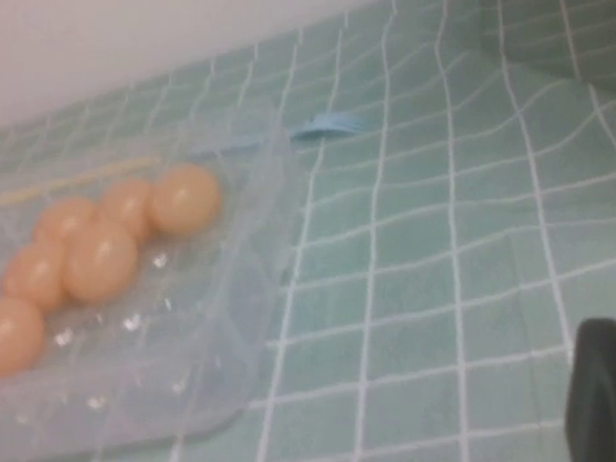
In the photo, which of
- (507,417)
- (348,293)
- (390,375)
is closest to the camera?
(507,417)

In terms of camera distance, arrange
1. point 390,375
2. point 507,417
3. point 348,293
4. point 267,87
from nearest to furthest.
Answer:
point 507,417 < point 390,375 < point 348,293 < point 267,87

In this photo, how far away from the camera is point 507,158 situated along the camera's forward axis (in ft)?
1.52

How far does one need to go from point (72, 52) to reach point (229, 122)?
0.36 m

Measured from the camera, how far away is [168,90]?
79.5cm

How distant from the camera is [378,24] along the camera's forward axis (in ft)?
2.36

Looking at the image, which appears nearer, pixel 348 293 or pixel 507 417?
pixel 507 417

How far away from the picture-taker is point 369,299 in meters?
0.41

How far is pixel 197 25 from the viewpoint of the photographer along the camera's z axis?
2.635 feet

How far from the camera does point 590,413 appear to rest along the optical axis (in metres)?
0.11

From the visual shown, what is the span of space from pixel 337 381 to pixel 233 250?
8.2 cm

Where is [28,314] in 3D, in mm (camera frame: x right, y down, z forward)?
(-169, 50, 483)

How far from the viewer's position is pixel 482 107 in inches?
20.40

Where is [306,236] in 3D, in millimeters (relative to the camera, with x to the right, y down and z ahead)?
(-1, 3, 486)

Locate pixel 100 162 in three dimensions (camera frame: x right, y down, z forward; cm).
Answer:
(-15.4, -5.2, 59.1)

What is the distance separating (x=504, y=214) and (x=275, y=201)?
13.1cm

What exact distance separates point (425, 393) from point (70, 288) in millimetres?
250

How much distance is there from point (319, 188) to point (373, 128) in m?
0.07

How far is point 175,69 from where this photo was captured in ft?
2.73

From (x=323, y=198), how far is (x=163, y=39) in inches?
15.21

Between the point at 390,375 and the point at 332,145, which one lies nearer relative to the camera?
the point at 390,375

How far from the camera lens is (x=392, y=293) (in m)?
0.41

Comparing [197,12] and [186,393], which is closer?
[186,393]
